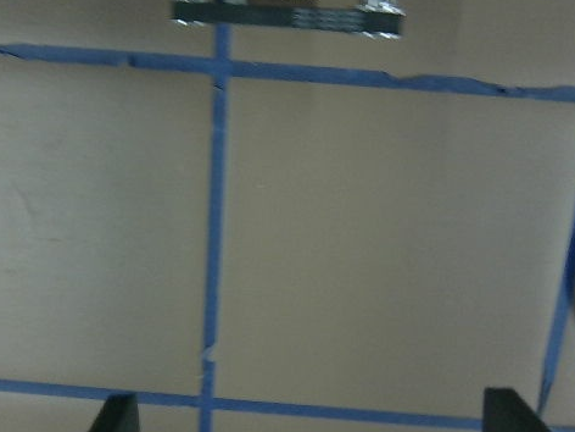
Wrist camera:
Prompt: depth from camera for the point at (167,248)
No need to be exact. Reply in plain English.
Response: I'd say 15in.

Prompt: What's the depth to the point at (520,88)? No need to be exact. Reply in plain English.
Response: Estimated at 14in.

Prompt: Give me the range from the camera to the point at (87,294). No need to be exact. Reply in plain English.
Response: About 16in from the camera.

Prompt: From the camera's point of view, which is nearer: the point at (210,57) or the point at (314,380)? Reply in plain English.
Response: The point at (210,57), by the look of it.

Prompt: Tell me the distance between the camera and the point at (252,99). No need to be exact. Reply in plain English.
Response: Around 14in.

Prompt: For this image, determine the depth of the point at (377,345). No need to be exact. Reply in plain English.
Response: Approximately 16in.

